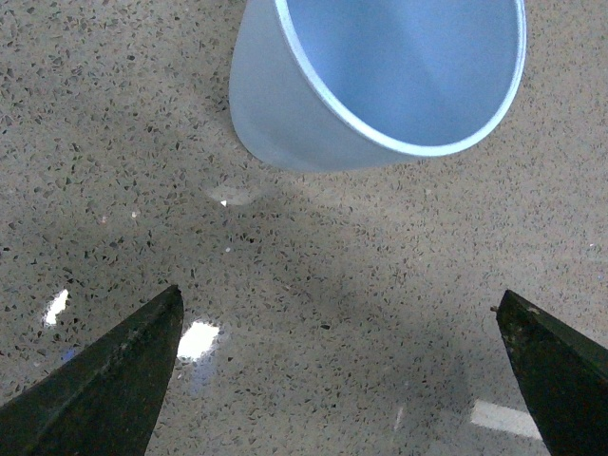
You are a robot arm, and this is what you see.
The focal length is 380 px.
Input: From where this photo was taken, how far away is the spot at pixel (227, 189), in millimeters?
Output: 179 mm.
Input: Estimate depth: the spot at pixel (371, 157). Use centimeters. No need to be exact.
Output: 10 cm.
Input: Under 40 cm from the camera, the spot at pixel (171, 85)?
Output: Yes.
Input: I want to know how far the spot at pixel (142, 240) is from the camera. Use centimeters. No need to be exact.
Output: 16 cm.
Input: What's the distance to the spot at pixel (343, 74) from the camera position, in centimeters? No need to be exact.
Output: 17 cm.
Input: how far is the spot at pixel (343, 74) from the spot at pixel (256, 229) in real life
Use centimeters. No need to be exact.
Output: 8 cm.
